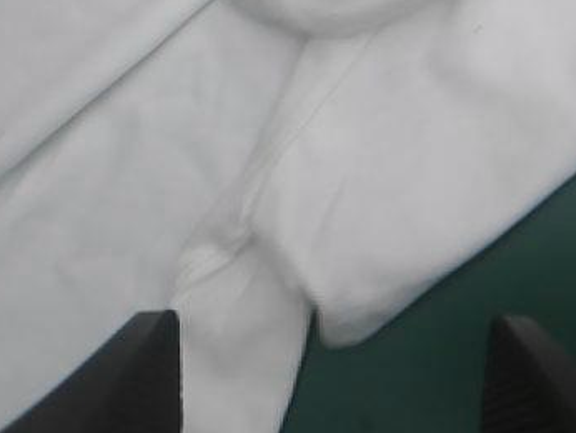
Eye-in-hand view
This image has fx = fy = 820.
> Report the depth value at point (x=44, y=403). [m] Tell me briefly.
0.094 meters or so.
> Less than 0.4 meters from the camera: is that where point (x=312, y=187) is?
yes
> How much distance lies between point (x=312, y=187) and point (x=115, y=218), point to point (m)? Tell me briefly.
About 0.071 meters apart.
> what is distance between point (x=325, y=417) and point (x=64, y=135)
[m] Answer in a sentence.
I get 0.135 meters.
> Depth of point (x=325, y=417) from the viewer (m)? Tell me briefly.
Roughly 0.265 meters from the viewpoint.
